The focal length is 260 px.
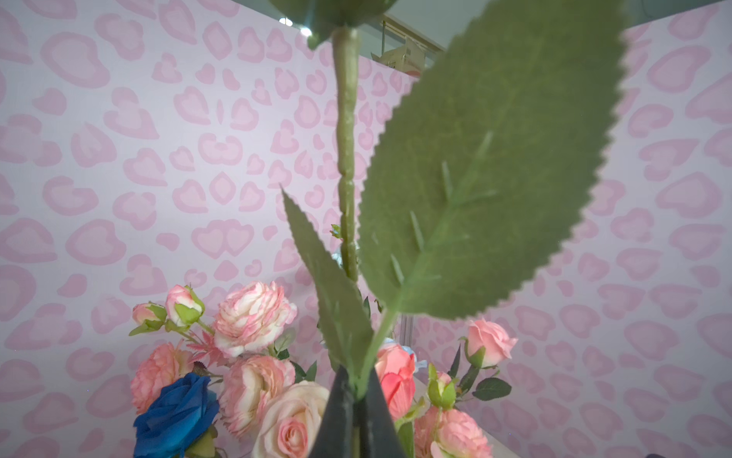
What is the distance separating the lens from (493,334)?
345 millimetres

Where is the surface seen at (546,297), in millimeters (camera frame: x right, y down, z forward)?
(440, 157, 652)

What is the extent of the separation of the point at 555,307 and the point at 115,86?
0.976 m

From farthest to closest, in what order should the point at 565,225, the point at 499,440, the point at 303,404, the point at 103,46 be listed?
the point at 499,440 > the point at 103,46 > the point at 303,404 > the point at 565,225

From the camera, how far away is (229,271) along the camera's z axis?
55.6 cm

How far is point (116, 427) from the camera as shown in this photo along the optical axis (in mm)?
457

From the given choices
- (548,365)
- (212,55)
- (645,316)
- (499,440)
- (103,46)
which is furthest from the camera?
(499,440)

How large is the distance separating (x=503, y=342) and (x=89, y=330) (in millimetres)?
649

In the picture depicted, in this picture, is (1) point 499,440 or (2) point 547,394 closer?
(2) point 547,394

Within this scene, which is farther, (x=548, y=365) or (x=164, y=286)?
(x=548, y=365)

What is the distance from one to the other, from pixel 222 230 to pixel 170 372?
1.070 feet

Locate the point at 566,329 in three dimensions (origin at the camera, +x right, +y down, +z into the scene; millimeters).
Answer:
(470, 220, 626)

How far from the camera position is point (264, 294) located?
23.1 centimetres

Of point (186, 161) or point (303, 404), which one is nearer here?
point (303, 404)

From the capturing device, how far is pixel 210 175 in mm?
509

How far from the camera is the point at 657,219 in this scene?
50.8 centimetres

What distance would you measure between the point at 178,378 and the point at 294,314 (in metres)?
0.136

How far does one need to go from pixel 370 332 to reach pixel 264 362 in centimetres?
20.6

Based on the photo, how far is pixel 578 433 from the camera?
625mm

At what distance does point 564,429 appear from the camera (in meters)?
0.643

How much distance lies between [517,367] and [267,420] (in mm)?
733

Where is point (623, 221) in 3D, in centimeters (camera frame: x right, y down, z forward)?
(51.8, -1.4, 54.2)

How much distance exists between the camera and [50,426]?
400 mm
